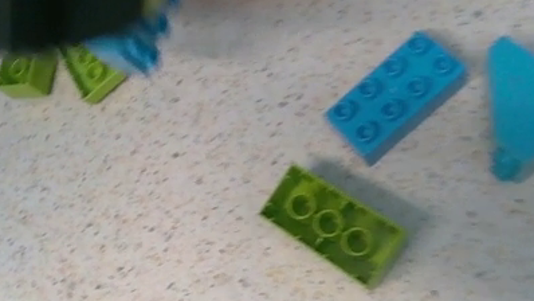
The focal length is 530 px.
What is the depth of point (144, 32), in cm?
22.9
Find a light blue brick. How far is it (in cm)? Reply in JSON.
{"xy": [415, 81], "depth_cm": 25.0}
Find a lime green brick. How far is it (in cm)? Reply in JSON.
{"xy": [361, 242], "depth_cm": 24.2}
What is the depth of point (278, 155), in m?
0.29
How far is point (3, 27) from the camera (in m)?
0.15
